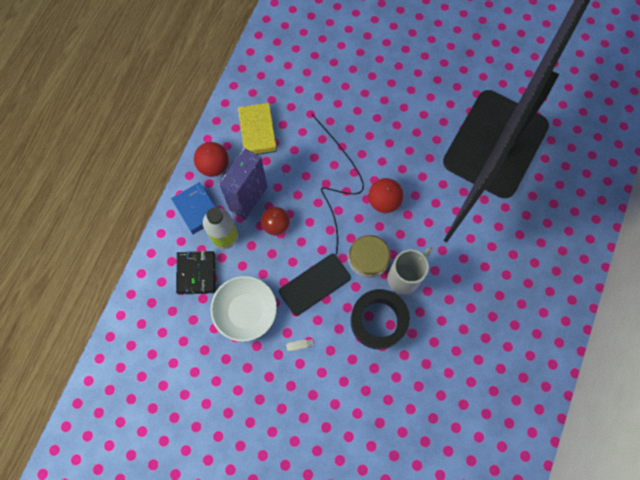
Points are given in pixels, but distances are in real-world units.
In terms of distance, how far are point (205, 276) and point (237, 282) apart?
67 millimetres

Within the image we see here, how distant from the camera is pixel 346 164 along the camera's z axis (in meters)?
1.404

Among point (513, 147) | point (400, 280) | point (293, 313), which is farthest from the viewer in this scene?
point (513, 147)

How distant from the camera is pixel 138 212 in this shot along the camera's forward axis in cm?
208.5

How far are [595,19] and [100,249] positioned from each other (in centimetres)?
154.7

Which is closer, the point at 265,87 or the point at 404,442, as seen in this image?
the point at 404,442

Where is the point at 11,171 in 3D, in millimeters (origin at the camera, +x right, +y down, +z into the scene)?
(-1015, -225, 2122)

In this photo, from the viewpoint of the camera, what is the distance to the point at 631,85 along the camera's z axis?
146.0cm

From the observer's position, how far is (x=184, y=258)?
4.319ft

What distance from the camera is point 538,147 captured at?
140.8cm

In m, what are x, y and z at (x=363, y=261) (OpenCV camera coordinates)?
(0.088, 0.044, 1.308)

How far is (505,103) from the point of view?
143.5 centimetres

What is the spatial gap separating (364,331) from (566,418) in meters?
0.430

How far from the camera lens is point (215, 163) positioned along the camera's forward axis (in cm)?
133.8

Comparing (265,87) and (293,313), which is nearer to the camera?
(293,313)

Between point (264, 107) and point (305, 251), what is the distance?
332 mm

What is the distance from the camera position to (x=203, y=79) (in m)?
2.218
